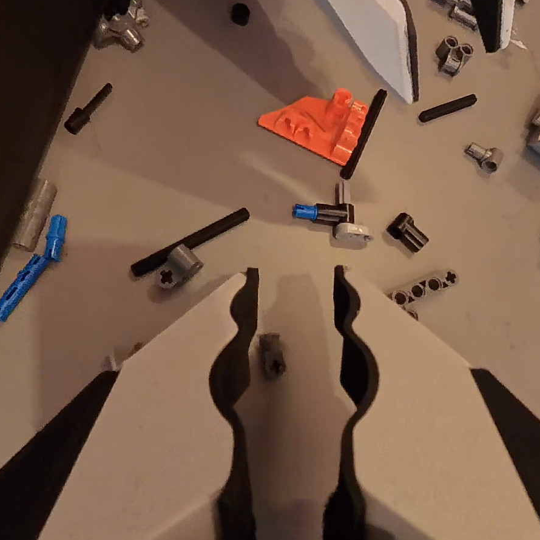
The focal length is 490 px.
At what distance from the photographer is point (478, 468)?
0.07 m

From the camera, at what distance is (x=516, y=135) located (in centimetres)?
23.1

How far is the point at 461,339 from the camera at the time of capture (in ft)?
0.62

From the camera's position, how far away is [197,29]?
0.696 ft

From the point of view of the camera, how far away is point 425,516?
0.208 feet

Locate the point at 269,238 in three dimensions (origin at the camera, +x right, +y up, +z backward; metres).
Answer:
(0.000, 0.010, -0.188)

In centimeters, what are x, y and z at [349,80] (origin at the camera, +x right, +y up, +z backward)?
(3.5, 8.0, -22.0)

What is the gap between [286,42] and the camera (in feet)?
0.72

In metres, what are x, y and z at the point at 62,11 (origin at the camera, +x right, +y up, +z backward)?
(-0.068, 0.084, -0.177)

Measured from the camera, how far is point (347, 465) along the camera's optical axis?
73mm

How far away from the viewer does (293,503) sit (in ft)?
0.52

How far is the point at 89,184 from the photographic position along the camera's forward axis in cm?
18.1
